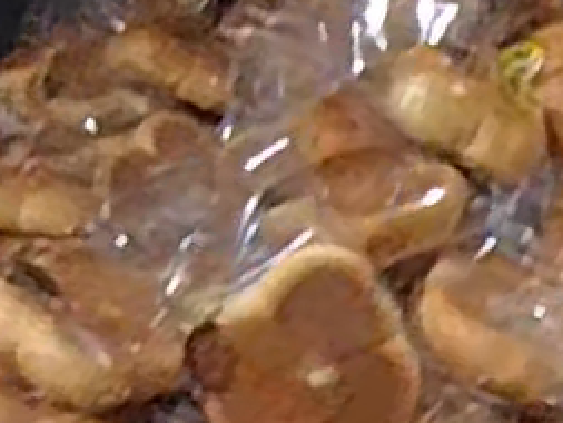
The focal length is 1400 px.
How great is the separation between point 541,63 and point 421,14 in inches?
3.64

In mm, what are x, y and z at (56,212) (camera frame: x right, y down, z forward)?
(-150, 1, 944)

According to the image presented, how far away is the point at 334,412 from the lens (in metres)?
0.719

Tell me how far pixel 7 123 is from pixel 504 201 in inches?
17.52

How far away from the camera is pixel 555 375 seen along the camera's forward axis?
728 millimetres

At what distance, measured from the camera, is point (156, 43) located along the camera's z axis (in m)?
1.045

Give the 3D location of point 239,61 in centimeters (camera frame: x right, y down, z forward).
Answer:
(-3.1, -11.3, 105.3)

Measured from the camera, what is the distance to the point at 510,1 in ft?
3.447

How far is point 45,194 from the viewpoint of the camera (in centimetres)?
94.3

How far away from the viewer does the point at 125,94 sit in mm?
1046

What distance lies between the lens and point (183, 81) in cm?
104.6

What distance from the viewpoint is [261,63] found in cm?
103.7

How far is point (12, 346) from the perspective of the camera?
0.726 meters

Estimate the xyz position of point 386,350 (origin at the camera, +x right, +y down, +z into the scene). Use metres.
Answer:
(0.054, 0.071, 0.717)
